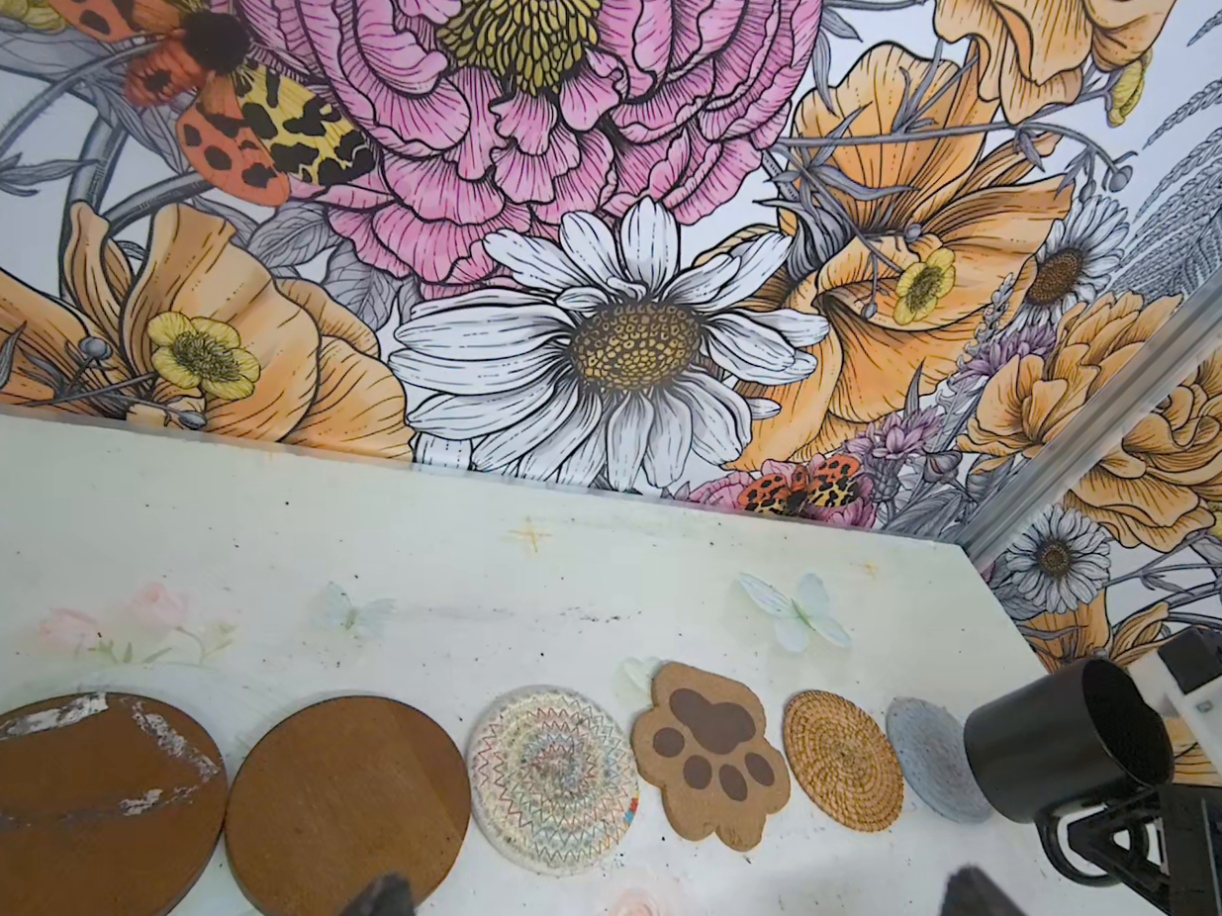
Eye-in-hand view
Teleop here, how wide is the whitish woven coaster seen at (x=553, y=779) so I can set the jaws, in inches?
3.8
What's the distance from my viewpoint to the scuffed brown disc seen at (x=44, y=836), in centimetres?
26.6
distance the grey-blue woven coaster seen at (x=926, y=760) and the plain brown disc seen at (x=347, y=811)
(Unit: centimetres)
43.1
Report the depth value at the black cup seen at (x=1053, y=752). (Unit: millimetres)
440
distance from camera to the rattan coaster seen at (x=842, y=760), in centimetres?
50.5
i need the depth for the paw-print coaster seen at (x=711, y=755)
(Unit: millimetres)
451
